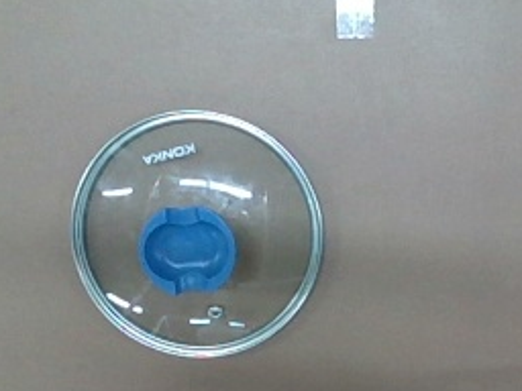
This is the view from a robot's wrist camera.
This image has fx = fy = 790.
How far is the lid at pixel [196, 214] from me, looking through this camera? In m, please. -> 0.494
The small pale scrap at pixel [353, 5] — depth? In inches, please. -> 20.1
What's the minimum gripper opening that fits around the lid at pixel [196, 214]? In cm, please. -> 17.1
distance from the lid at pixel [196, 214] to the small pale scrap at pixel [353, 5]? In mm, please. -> 170
